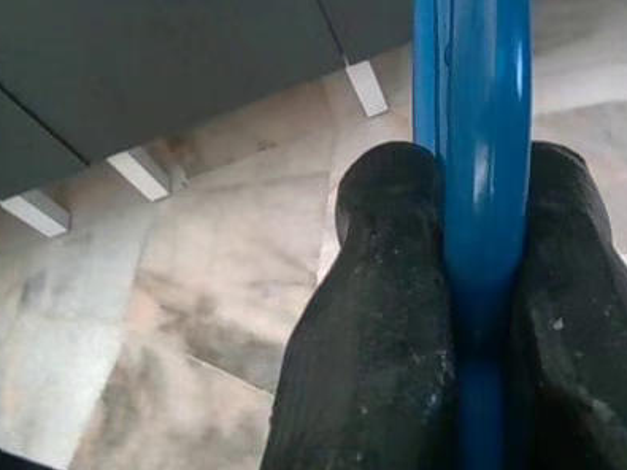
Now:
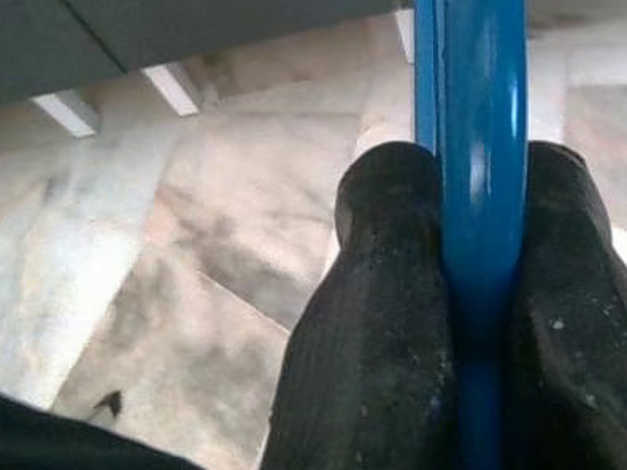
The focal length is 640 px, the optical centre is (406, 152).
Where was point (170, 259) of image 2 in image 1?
[155, 346]
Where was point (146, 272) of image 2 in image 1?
[132, 362]
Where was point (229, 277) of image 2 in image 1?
[216, 354]
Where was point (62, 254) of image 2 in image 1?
[44, 358]
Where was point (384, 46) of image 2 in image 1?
[342, 104]
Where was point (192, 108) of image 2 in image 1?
[162, 192]
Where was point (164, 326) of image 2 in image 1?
[156, 415]
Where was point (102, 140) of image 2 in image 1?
[74, 237]
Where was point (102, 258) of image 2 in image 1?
[86, 355]
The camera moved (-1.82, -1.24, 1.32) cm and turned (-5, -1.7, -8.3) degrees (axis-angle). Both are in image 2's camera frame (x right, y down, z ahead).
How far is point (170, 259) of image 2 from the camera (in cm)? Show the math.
Match in image 1: (155, 346)
Lens distortion: small
Corrected for the turn = (155, 346) rotated by (5, 1.7, 8.3) degrees = (161, 249)
Disparity in y = 249 − 259 = -10 px
Pixels from centre = 249 − 152 = 97 px
Depth = (focal length × move down − pixels from centre × move ahead) ÷ disparity = (640 × (-1.24) − 97 × 1.32) ÷ (-10) = (-793.6 − 128.04) ÷ (-10) = -921.64 ÷ (-10) = 92.2 cm
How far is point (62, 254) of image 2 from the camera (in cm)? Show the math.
Match in image 1: (44, 358)
Lens distortion: small
Corrected for the turn = (44, 358) rotated by (5, 1.7, 8.3) degrees = (55, 245)
Disparity in y = 245 − 254 = -9 px, too small to triangulate
Depth by eye ≈ 97.3 cm
